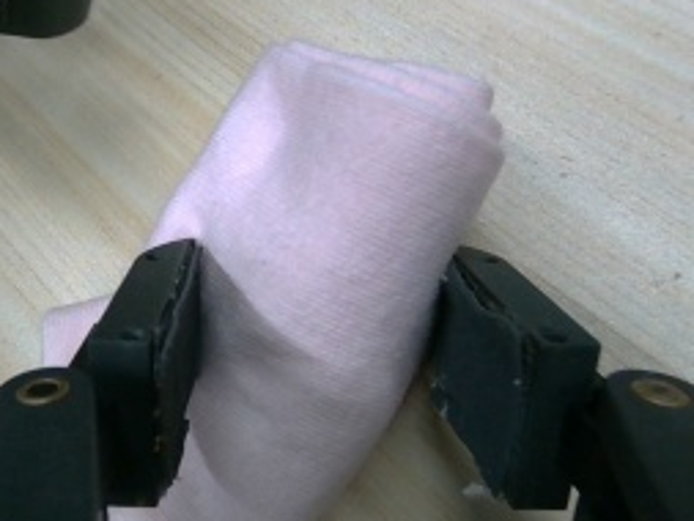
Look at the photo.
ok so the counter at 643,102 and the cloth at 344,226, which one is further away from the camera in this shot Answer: The counter lies farther out.
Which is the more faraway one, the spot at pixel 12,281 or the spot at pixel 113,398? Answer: The spot at pixel 12,281 lies farther out.
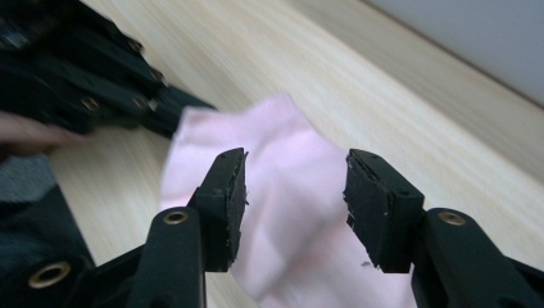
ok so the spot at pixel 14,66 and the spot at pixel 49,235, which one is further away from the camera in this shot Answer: The spot at pixel 49,235 lies farther out.
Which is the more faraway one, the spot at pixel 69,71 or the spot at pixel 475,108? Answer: The spot at pixel 475,108 lies farther out.
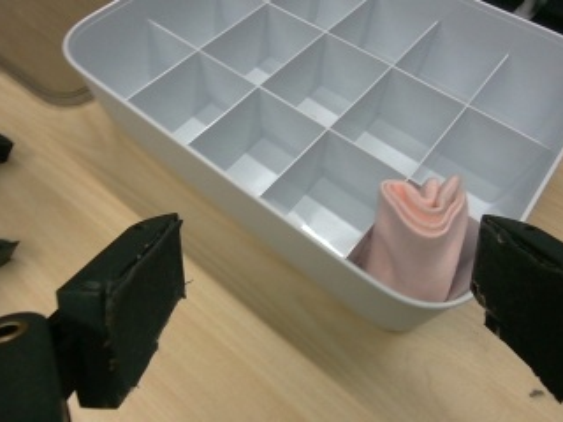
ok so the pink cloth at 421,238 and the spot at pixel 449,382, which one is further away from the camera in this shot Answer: The spot at pixel 449,382 lies farther out.
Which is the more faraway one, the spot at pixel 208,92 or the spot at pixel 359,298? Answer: The spot at pixel 208,92 lies farther out.
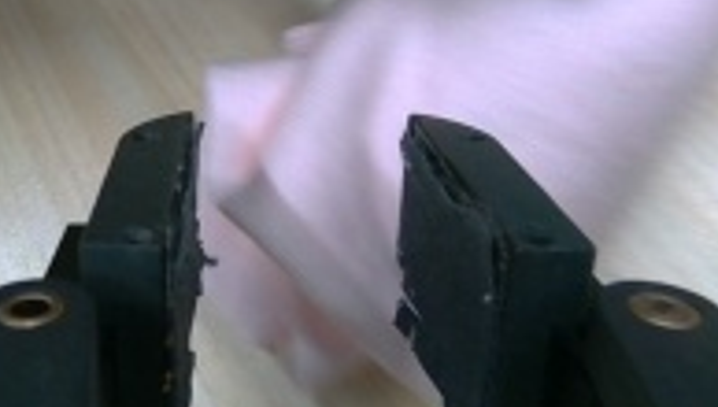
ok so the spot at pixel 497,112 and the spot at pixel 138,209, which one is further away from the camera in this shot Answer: The spot at pixel 497,112 lies farther out.
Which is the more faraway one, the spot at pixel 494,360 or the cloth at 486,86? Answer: The cloth at 486,86 lies farther out.
